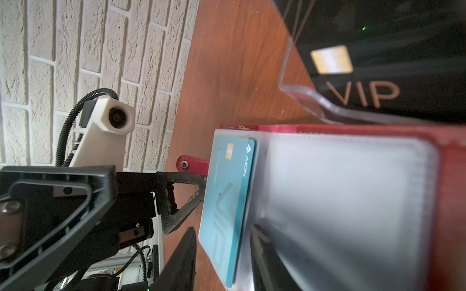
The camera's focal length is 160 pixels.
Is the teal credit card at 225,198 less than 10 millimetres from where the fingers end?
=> Nope.
